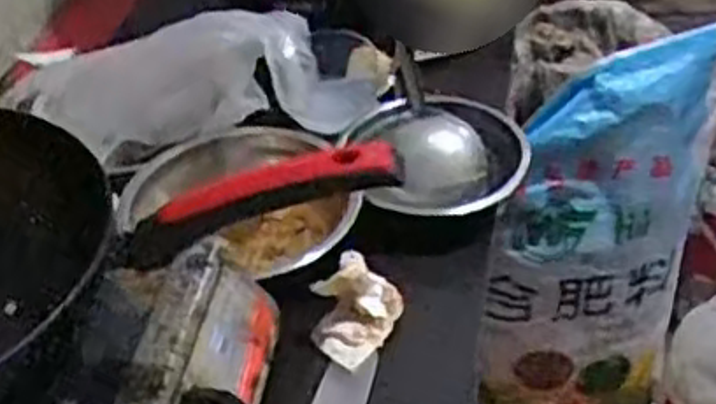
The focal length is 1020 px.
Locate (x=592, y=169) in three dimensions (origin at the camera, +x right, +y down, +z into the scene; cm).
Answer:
(28.8, -4.0, 123.8)

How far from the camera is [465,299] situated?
1338 mm

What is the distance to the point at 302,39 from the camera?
895mm

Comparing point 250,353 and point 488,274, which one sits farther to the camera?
point 488,274

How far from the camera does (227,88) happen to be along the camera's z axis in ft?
3.177

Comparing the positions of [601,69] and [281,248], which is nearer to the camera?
[281,248]

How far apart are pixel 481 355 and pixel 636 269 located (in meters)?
0.244

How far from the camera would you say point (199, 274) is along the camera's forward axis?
30.41 inches

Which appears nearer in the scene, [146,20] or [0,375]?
[0,375]

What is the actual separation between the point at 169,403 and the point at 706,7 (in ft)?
5.158

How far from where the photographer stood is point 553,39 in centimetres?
131.3

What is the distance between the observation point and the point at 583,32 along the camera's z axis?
1.338 m

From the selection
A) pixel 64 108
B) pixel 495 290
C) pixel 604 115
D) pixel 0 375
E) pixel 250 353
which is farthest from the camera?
pixel 495 290

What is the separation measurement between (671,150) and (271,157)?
536 mm

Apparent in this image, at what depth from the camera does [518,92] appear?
1.270 m

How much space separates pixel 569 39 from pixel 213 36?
0.573 meters

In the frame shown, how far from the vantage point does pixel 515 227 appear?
49.99 inches

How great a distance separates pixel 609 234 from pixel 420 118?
0.421 metres

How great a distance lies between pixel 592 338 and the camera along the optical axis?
1406mm

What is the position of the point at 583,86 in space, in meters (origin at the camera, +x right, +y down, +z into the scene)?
(0.272, -0.139, 1.216)

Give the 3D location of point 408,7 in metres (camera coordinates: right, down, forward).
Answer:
(0.068, -0.261, 1.370)

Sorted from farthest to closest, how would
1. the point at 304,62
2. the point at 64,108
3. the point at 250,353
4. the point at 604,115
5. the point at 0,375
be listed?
the point at 604,115
the point at 64,108
the point at 304,62
the point at 250,353
the point at 0,375

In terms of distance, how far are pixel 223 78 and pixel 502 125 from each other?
270mm
